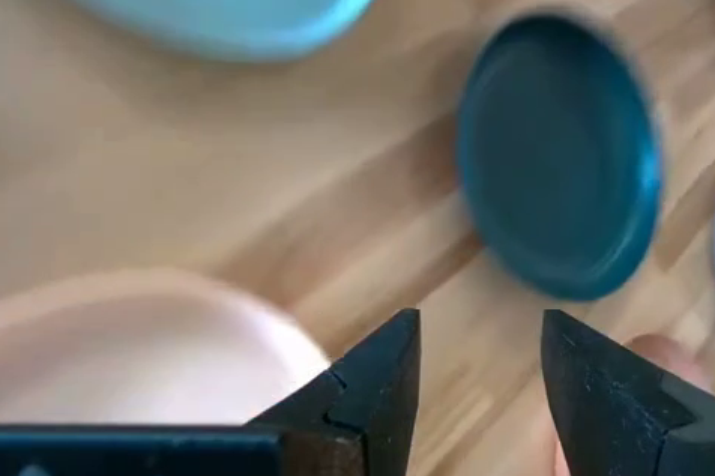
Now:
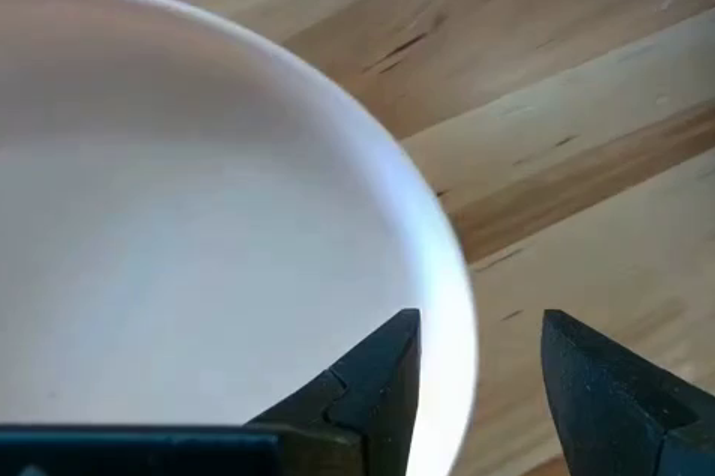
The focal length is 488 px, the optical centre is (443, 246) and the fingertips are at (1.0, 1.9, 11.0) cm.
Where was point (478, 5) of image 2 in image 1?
[313, 236]
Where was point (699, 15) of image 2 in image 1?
[423, 214]
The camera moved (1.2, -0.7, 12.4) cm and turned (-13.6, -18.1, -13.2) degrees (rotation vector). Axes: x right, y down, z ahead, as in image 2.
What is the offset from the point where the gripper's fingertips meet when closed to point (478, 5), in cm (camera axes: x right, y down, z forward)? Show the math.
Same point in image 1: (313, 236)
Lens distortion: small
Corrected for the turn = (313, 236) rotated by (13.6, 18.1, 13.2) degrees = (487, 107)
Disparity in y = 107 - 5 = 102 px
Pixels from centre = 107 - 246 = -139 px
Depth = (focal length * move down - pixels from centre * move ahead) / disparity = (488 * (-0.7) - (-139) * 12.4) / 102 = (-341.6 - (-1723.6)) / 102 = 1382 / 102 = 13.5 cm
Right of the camera = (x - centre x) * depth / focal length = (478 - 443) * 13.5 / 488 = 1.0 cm
Down from the camera = (y - centre y) * depth / focal length = (5 - 246) * 13.5 / 488 = -6.7 cm
From the fingertips = (right, down, depth) - fingertips = (1.0, -6.7, 13.5) - (1.0, 1.9, 11.0) = (0.0, -8.6, 2.5) cm
Is that point where the fingertips would close? no
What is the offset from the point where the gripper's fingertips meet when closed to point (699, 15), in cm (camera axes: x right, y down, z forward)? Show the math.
Same point in image 1: (423, 214)
Lens distortion: small
Corrected for the turn = (423, 214) rotated by (13.6, 18.1, 13.2) degrees = (606, 104)
Disparity in x = 606 - 699 = -93 px
Pixels from centre = 606 - 443 = 163 px
Depth = (focal length * move right - pixels from centre * move ahead) / disparity = (488 * 1.2 - 163 * 12.4) / (-93) = (585.6 - 2021.2) / (-93) = -1435.6 / (-93) = 15.4 cm
Right of the camera ~ 8.2 cm
Down from the camera ~ -7.4 cm
From the fingertips = (right, down, depth) - fingertips = (8.2, -7.4, 15.4) - (1.0, 1.9, 11.0) = (7.2, -9.3, 4.4) cm
Is that point where the fingertips would close? no
